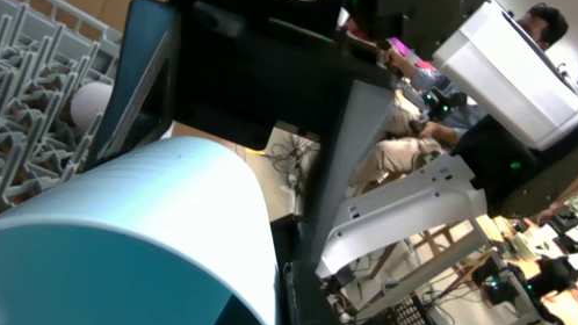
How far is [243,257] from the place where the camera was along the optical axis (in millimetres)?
71

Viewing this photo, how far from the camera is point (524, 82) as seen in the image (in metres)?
0.30

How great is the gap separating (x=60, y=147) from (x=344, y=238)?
1.268 ft

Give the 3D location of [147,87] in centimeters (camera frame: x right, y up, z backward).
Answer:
(-5.4, 2.8, -14.0)

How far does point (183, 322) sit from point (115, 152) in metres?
0.06

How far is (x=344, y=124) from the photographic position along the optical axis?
146 mm

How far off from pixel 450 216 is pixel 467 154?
68 millimetres

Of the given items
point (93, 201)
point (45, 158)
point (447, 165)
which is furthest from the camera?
point (45, 158)

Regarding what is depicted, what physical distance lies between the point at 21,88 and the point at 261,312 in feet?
1.92

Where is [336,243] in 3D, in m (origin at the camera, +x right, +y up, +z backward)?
(0.051, -0.088, -0.421)

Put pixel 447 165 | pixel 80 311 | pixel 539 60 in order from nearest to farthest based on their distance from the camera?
pixel 80 311
pixel 539 60
pixel 447 165

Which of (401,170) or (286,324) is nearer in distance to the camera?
(286,324)

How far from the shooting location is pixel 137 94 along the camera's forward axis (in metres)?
0.13

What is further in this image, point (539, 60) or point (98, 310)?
point (539, 60)

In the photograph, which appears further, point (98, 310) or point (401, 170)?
point (401, 170)

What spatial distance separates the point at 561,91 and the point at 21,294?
384 millimetres

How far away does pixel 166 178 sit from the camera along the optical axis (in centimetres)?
8.4

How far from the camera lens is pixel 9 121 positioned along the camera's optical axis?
46.7cm

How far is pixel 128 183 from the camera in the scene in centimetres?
7.5

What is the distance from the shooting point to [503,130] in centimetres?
38.0

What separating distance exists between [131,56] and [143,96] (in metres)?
0.02

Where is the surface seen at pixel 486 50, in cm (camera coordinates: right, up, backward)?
(14.4, 8.2, -27.4)

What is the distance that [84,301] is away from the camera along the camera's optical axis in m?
0.10
